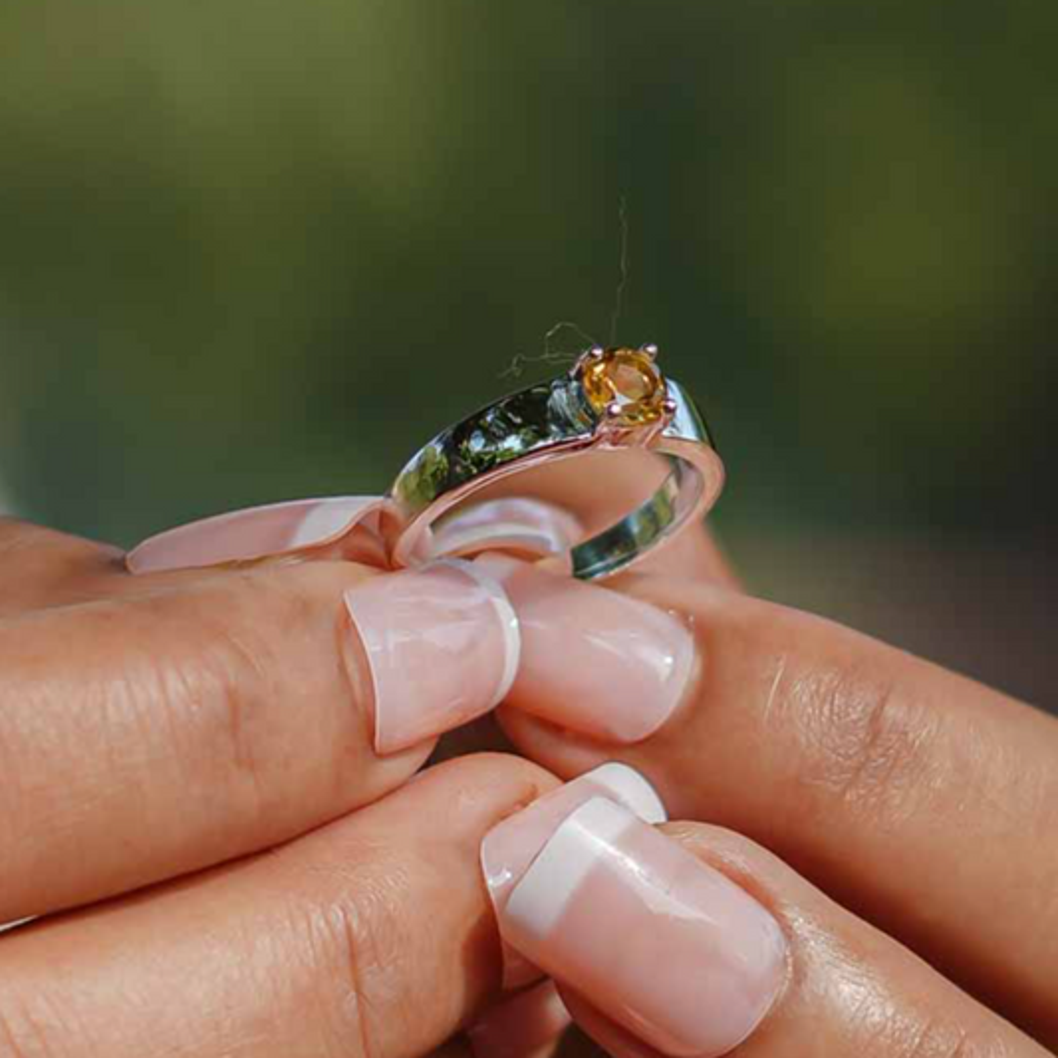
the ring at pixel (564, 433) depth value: 113 mm
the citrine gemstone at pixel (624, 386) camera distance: 115 mm
